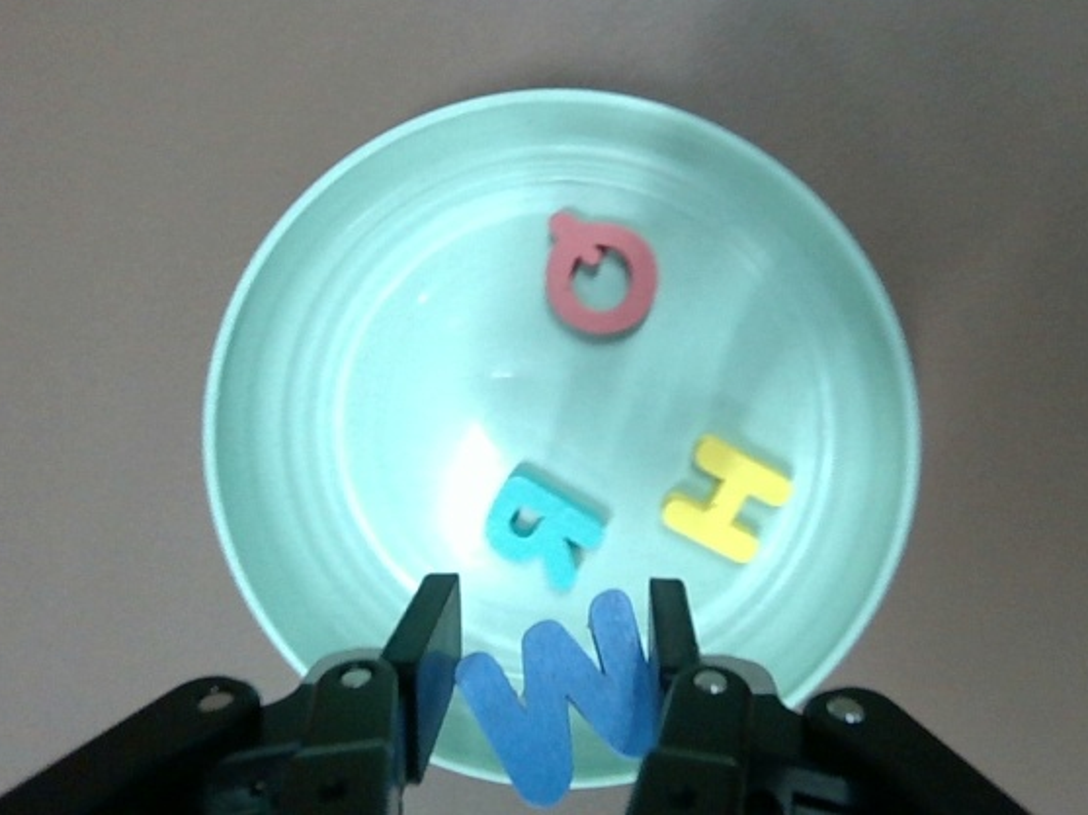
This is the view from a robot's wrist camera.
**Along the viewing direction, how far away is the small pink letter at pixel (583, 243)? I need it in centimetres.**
21.8cm

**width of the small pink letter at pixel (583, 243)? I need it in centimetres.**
3.2cm

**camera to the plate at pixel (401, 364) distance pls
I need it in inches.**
9.1in

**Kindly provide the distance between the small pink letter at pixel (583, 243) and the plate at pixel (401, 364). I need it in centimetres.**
6.7cm

